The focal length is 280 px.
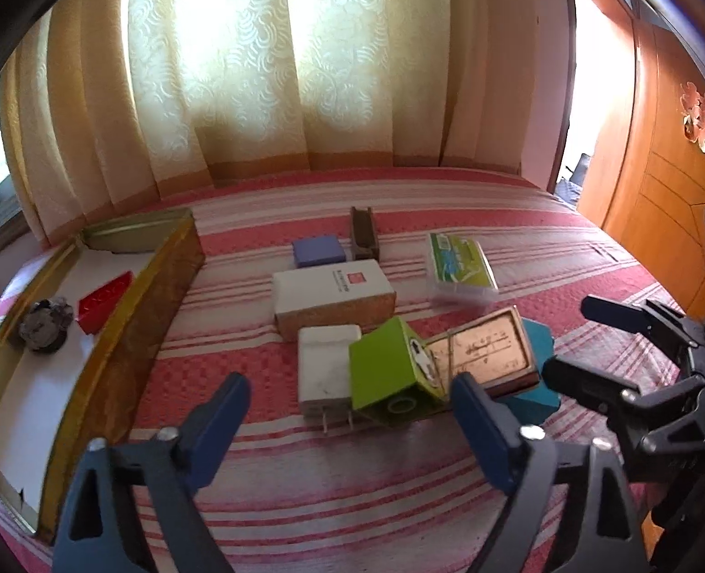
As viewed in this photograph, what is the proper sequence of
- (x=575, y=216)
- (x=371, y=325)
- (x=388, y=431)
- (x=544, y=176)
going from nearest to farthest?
(x=388, y=431) → (x=371, y=325) → (x=575, y=216) → (x=544, y=176)

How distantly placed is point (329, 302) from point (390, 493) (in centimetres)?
11.4

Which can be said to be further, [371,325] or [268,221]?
[268,221]

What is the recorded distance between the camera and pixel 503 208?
0.381 m

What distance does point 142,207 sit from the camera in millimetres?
358

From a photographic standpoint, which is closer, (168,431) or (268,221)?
(168,431)

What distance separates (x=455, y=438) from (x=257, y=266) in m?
0.206

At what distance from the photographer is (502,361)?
4.47 inches

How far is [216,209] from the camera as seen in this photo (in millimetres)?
339

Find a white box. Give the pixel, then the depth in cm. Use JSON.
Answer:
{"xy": [330, 289], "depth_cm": 18.0}

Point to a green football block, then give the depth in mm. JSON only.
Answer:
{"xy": [384, 376], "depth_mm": 114}

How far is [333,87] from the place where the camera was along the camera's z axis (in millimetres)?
358

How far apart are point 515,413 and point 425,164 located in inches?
19.50

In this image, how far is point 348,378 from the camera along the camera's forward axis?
13.5 centimetres

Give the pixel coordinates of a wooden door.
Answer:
(668,178)

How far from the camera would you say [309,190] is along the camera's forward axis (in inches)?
15.10

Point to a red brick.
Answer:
(103, 302)

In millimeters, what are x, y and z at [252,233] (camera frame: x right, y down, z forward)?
(-109, -59, 288)

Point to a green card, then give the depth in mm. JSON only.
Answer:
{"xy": [457, 273], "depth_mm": 200}

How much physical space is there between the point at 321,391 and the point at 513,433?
0.091m

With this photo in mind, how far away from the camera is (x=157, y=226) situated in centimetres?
23.0

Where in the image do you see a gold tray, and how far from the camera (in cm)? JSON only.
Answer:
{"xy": [175, 261], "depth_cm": 18.9}

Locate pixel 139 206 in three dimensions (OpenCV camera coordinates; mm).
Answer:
(-356, -140, 354)
